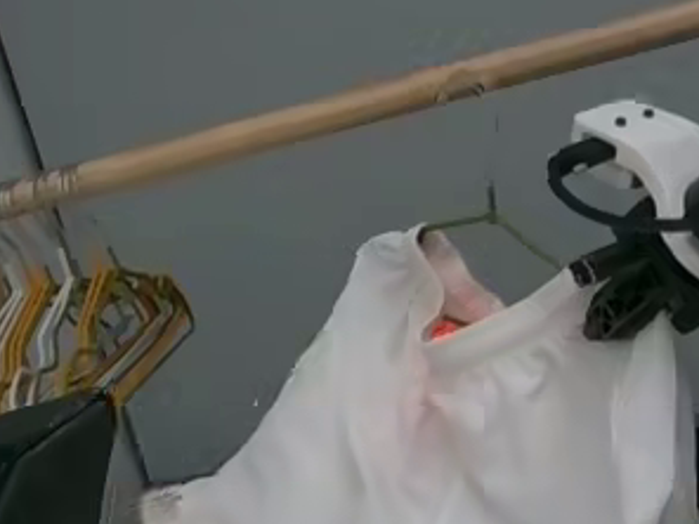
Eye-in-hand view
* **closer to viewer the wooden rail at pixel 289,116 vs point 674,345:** Point 674,345.
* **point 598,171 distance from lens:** 493 mm.
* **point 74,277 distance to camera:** 757 mm.
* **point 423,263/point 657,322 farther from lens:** Point 423,263.
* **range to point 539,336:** 519 mm.
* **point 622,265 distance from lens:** 467 mm.
